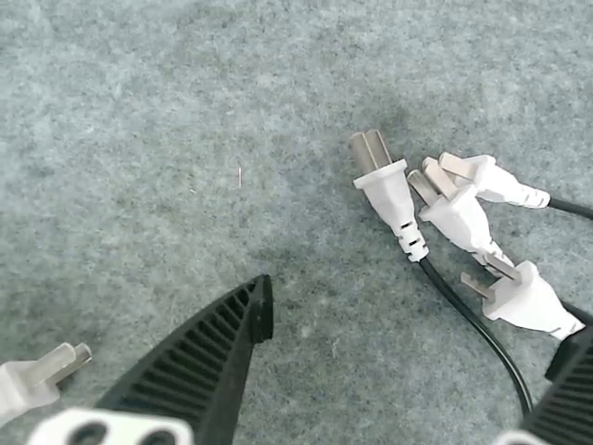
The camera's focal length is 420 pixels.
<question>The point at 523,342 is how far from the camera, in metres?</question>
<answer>0.167 metres</answer>
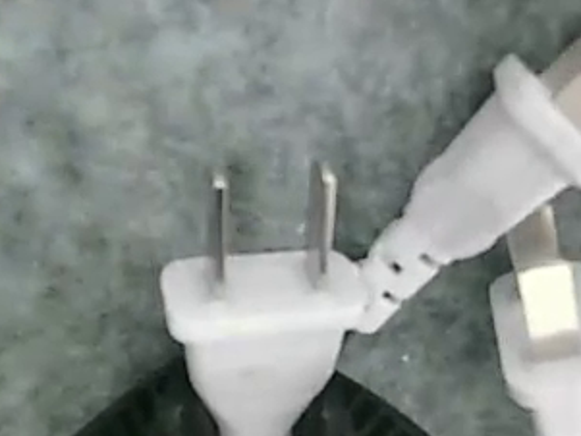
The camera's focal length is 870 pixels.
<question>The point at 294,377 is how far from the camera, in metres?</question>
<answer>0.111 metres</answer>
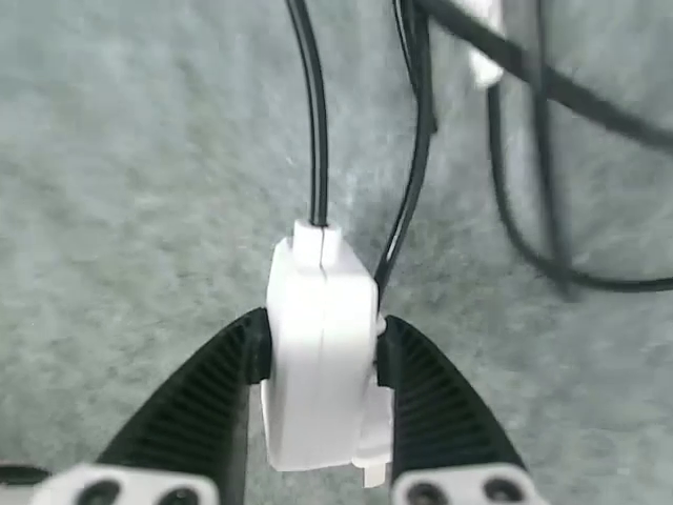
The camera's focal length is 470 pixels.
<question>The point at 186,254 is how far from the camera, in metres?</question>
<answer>0.159 metres</answer>
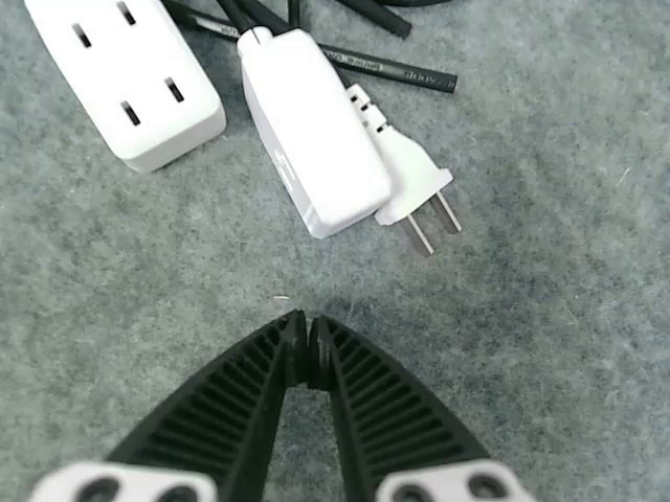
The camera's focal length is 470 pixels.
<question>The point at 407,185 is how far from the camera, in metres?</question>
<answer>0.133 metres</answer>
